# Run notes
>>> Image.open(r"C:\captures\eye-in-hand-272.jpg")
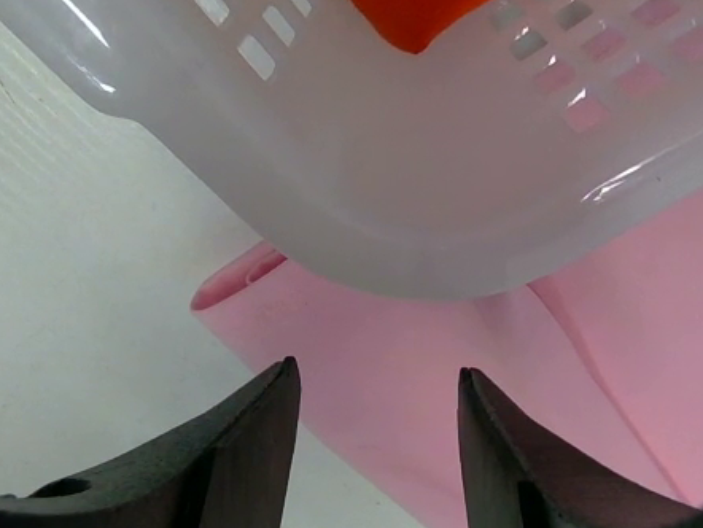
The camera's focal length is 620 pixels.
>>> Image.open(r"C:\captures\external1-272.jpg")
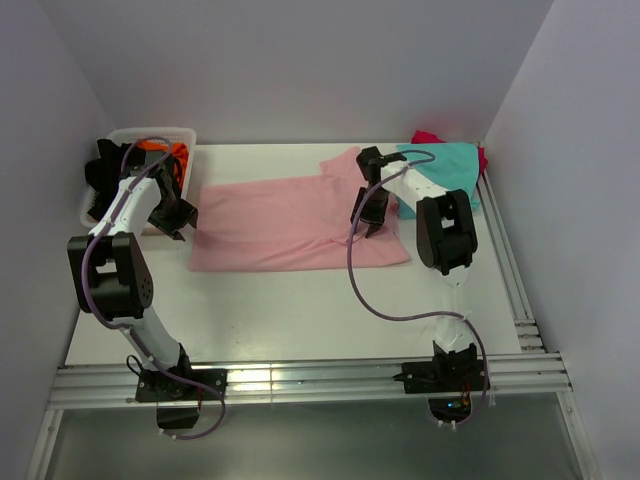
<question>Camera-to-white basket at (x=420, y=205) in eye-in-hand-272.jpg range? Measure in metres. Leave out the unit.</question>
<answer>0.109</answer>
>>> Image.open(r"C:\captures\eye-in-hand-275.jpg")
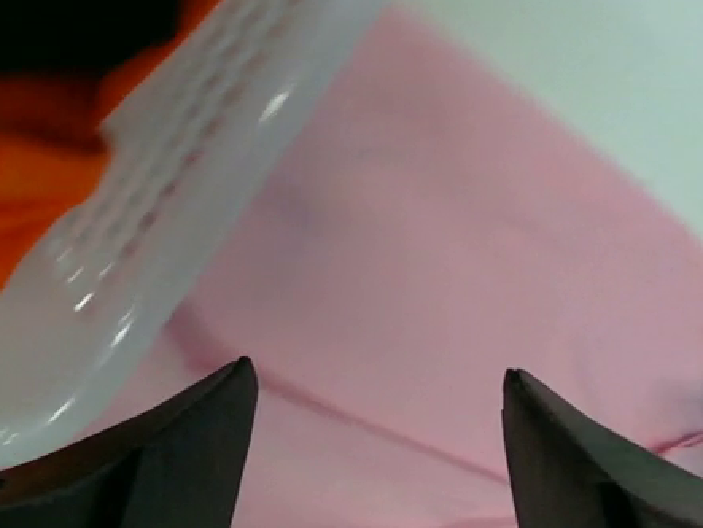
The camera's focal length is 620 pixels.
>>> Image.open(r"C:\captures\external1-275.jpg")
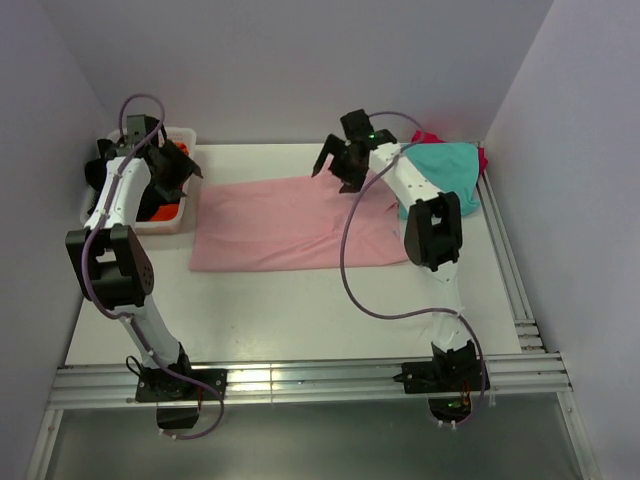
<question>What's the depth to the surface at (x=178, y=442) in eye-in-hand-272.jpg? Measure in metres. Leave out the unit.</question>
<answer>0.095</answer>
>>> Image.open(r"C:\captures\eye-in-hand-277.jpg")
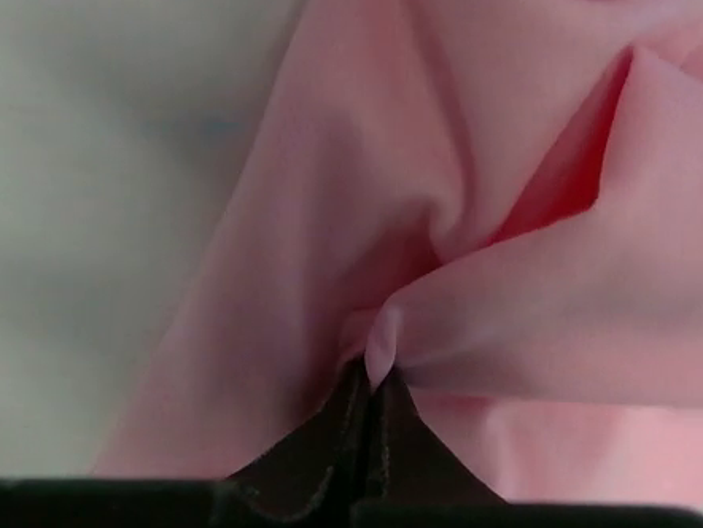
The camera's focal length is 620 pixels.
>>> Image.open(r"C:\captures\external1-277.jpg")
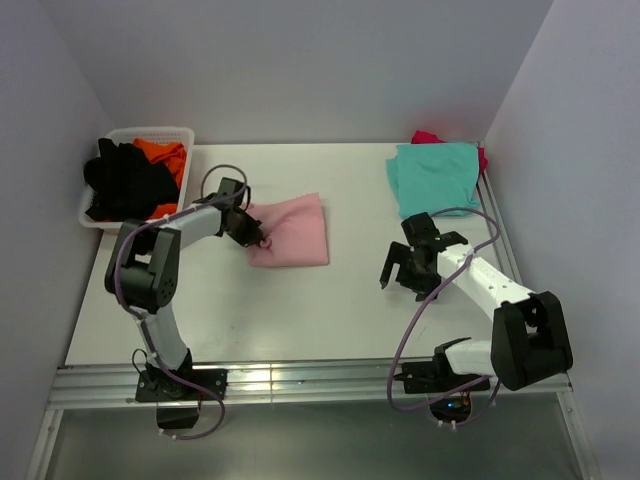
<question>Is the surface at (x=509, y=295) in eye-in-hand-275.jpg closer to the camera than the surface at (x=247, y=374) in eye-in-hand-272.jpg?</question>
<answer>No</answer>
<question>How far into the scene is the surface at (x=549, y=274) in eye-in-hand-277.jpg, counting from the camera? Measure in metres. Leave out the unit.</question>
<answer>0.133</answer>
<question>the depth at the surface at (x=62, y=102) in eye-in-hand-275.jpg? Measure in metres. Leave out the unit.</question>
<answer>0.189</answer>
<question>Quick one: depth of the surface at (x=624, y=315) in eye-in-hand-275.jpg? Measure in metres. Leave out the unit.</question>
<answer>0.400</answer>
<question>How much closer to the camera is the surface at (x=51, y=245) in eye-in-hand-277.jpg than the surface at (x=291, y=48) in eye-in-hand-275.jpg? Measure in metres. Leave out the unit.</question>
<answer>0.059</answer>
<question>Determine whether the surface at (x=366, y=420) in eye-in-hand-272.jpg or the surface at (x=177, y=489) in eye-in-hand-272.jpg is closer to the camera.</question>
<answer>surface at (x=177, y=489) in eye-in-hand-272.jpg</answer>
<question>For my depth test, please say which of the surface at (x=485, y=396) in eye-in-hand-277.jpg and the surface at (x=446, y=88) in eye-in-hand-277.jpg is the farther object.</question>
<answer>surface at (x=485, y=396) in eye-in-hand-277.jpg</answer>
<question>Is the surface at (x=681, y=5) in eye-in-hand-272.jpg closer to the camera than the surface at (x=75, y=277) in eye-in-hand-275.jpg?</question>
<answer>Yes</answer>
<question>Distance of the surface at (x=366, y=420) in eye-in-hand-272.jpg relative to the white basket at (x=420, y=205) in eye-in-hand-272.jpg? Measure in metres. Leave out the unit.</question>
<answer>0.182</answer>
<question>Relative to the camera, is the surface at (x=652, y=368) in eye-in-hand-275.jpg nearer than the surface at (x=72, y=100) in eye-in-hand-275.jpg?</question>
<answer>No</answer>
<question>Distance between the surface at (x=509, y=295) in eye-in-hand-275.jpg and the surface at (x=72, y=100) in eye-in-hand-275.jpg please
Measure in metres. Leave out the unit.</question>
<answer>0.248</answer>
